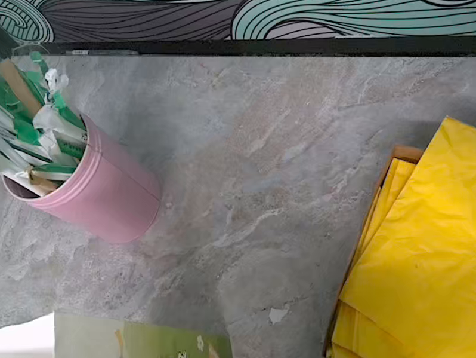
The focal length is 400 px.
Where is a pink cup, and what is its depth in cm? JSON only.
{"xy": [107, 199], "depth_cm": 44.0}
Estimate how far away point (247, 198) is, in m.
0.49
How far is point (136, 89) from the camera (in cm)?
59.9
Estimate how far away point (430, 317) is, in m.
0.35
